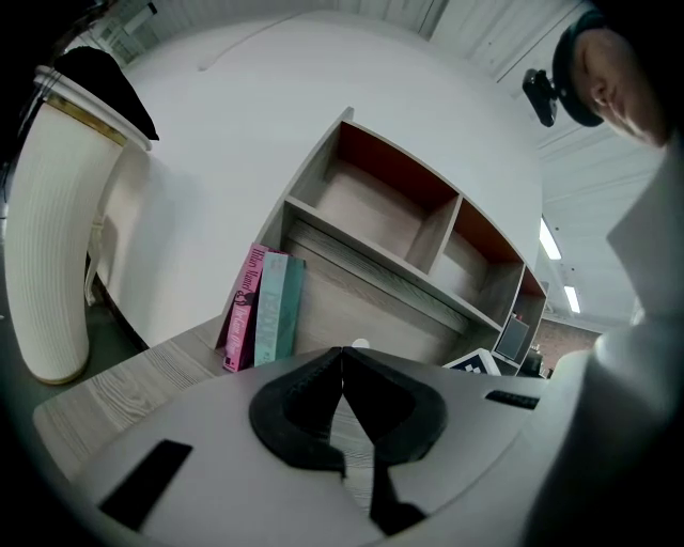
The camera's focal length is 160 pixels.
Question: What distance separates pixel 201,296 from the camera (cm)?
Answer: 37.6 cm

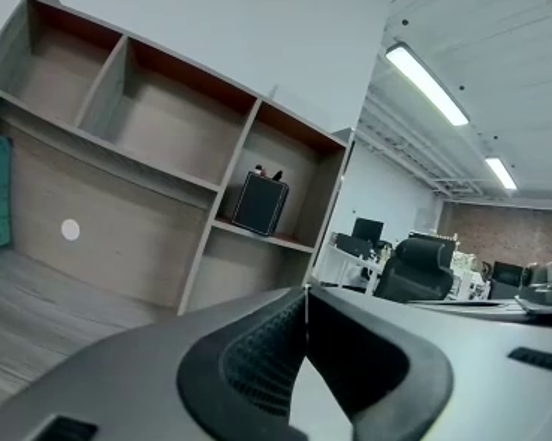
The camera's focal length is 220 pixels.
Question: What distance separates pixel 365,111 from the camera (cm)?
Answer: 284.3 cm

